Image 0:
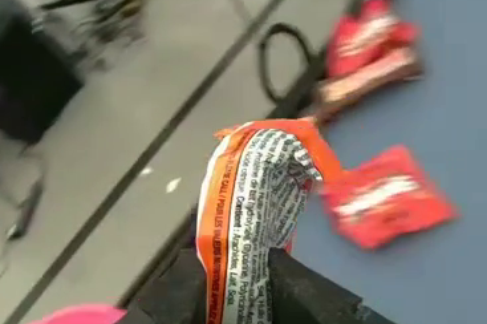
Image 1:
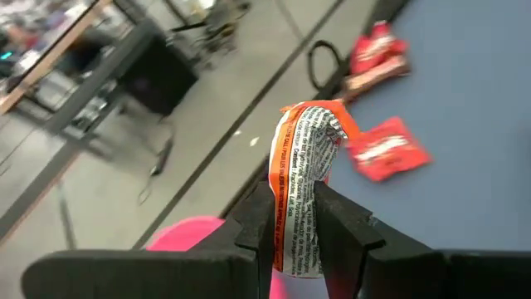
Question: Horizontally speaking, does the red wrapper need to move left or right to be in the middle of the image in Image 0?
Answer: left

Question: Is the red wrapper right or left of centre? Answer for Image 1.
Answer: right

